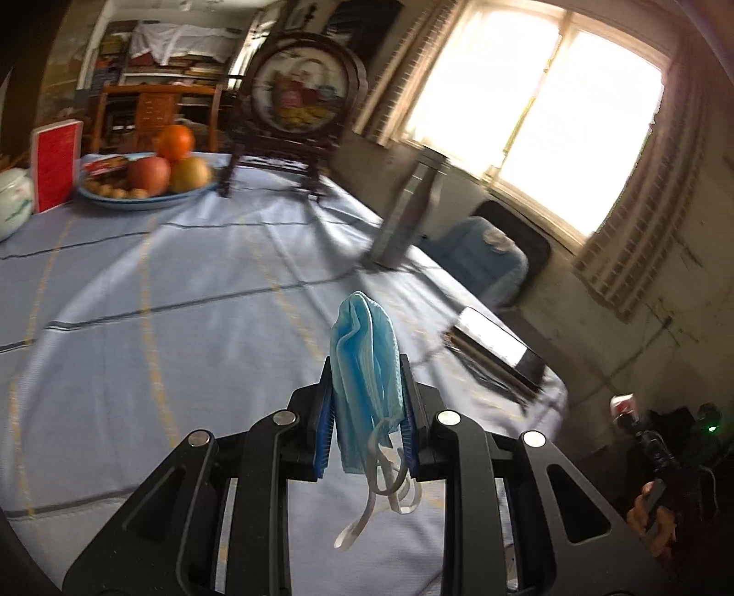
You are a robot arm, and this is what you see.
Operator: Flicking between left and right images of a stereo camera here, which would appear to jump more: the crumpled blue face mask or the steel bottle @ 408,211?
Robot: The crumpled blue face mask
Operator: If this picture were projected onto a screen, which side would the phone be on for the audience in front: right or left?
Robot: Right
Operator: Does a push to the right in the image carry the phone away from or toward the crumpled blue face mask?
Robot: Away from
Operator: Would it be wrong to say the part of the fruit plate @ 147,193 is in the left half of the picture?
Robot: No
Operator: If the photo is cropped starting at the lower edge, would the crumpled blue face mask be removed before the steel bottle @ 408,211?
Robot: Yes
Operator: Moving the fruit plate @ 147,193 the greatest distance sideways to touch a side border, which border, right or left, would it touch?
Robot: Right
